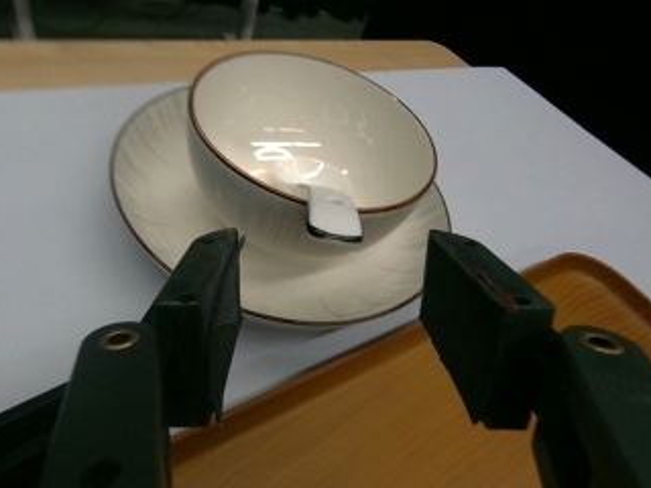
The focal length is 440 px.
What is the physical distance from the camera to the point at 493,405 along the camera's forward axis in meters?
0.080

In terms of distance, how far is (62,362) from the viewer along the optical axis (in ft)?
0.572

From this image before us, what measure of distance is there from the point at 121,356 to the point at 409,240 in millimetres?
218

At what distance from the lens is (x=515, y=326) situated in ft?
0.244

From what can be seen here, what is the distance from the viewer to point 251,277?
0.220m

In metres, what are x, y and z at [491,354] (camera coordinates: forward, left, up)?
(0.078, -0.028, -0.019)

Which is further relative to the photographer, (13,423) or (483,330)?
(483,330)

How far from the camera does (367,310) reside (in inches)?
8.41

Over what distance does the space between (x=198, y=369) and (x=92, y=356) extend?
1.7 cm

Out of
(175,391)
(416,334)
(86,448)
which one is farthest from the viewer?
(416,334)

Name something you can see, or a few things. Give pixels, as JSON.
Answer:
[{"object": "spoon", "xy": [332, 214]}, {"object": "matching saucer", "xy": [165, 204]}, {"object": "cream bowl", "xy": [308, 131]}, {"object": "wooden tray", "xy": [428, 417]}]

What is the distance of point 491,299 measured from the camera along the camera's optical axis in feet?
0.255

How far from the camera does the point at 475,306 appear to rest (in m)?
0.083

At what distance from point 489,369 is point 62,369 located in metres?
0.168

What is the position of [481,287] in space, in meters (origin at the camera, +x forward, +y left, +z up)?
(0.081, -0.028, -0.008)

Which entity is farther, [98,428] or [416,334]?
[416,334]

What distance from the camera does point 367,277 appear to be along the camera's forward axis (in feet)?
0.786
